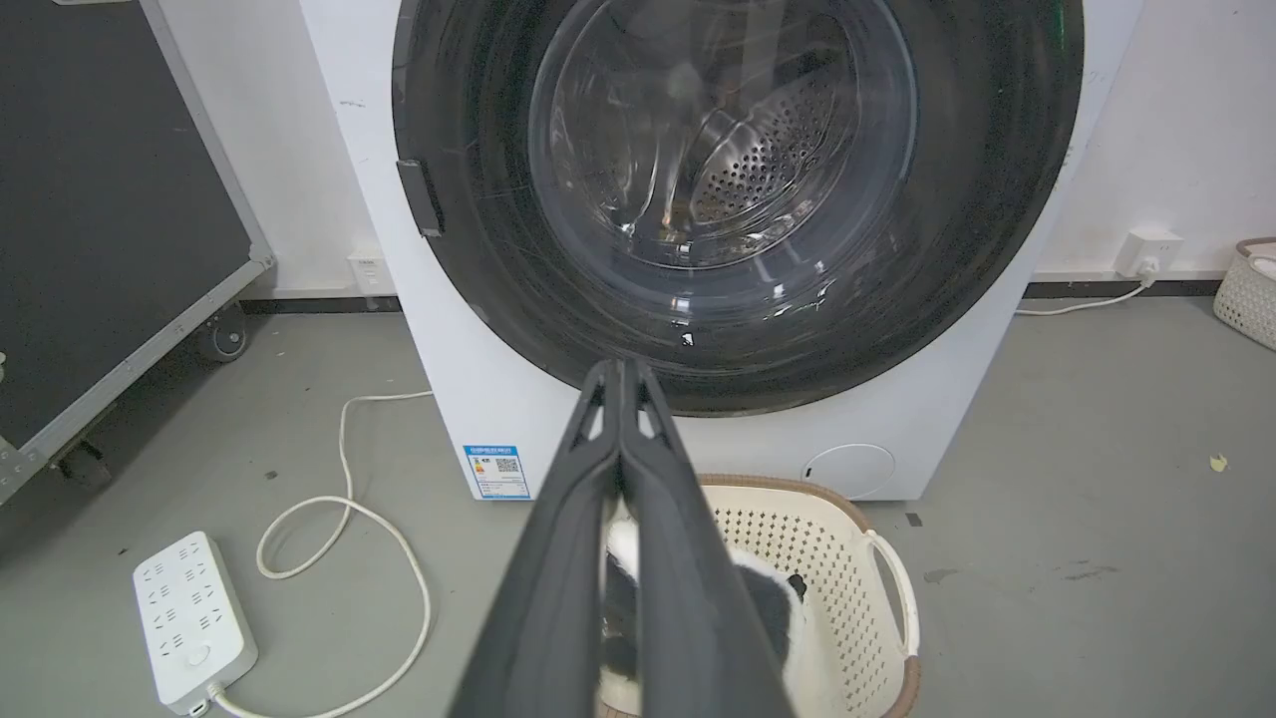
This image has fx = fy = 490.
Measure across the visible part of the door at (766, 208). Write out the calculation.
Real size ≈ 48.1 cm
Opposite edges: (411, 208), (1041, 208)
Size in pixels = 1041 - 411 = 630 px
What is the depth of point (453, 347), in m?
0.516
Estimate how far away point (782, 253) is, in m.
0.470
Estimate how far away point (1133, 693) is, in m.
0.469
